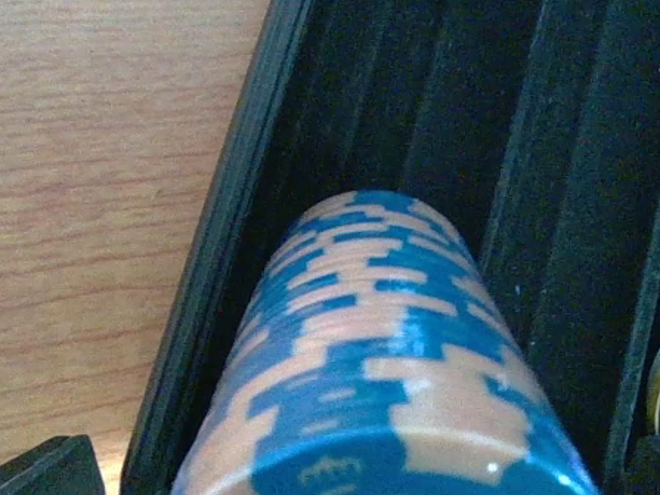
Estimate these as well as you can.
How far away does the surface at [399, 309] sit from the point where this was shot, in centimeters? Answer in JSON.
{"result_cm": 6.7}
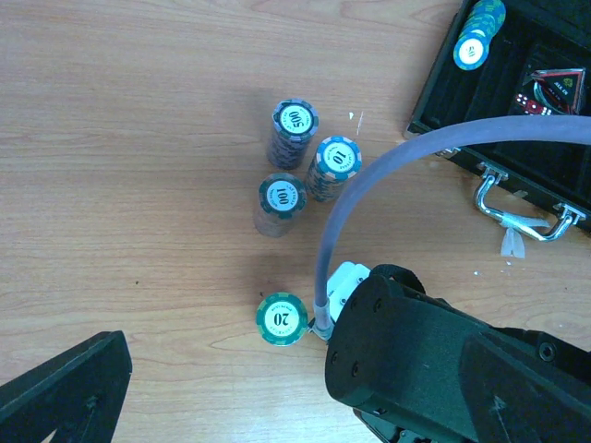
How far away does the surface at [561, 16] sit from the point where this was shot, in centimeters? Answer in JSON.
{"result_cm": 41.5}
